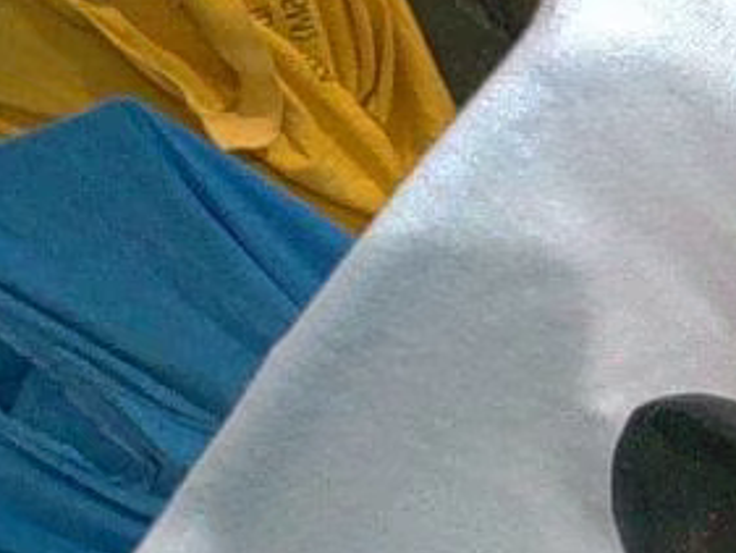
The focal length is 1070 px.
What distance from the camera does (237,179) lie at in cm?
72.8

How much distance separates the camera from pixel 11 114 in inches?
37.20

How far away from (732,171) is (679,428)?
0.197 ft

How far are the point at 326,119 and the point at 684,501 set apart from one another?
3.066ft

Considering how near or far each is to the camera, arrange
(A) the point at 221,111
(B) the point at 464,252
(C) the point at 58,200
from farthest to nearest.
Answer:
(A) the point at 221,111
(C) the point at 58,200
(B) the point at 464,252

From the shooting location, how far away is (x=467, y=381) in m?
0.130

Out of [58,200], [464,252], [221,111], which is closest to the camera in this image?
[464,252]

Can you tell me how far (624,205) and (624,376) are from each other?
0.88 inches

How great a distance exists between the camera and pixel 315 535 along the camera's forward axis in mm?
130

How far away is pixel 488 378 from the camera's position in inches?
5.12

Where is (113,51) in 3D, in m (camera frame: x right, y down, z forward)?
(-0.233, -0.205, 0.953)

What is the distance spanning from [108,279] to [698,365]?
0.638m

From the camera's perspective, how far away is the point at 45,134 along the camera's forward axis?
695 millimetres

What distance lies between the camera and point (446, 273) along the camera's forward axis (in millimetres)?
128

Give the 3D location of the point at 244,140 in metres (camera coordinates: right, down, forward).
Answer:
(-0.114, -0.123, 0.958)

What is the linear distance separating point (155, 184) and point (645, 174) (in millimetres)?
607

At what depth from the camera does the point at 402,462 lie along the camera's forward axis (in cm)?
13.0

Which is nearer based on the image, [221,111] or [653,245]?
[653,245]

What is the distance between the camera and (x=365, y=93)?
3.388 ft

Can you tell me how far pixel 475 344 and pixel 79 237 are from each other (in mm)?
630

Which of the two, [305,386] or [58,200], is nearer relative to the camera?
[305,386]

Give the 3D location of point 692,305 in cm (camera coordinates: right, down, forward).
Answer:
(4.0, 0.4, 14.0)

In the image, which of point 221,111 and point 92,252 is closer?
point 92,252
